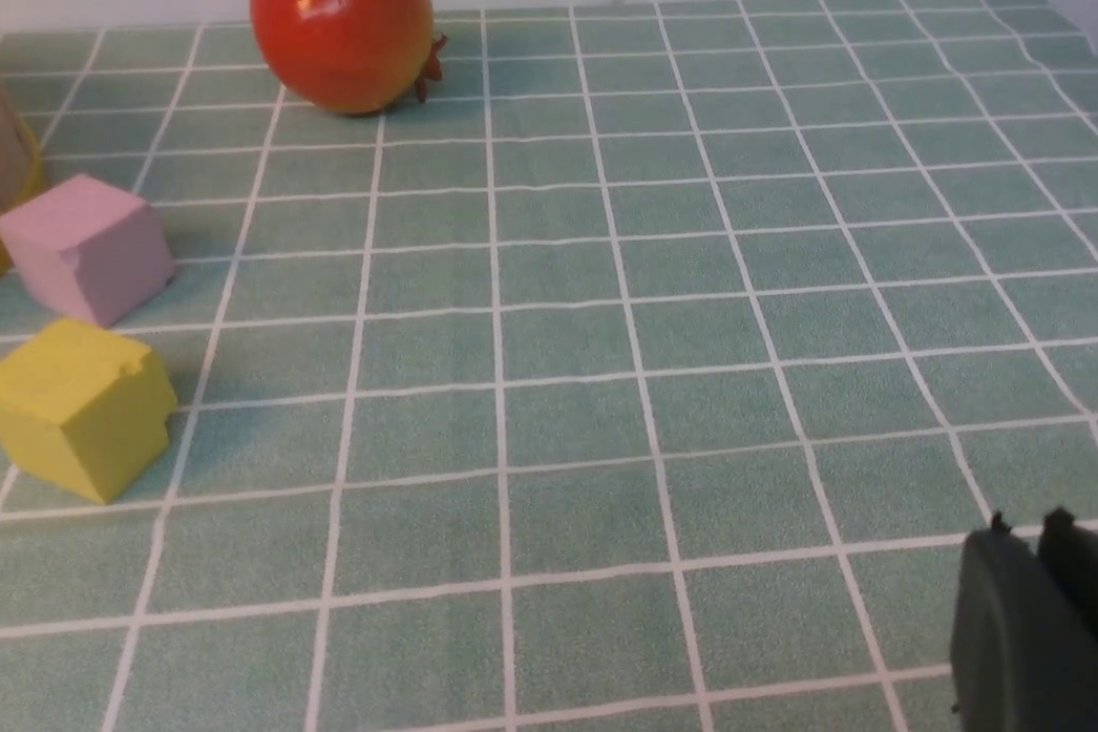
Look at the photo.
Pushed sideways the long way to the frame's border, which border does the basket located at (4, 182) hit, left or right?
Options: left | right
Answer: right
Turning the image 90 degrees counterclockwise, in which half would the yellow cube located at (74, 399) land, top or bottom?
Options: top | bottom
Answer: bottom
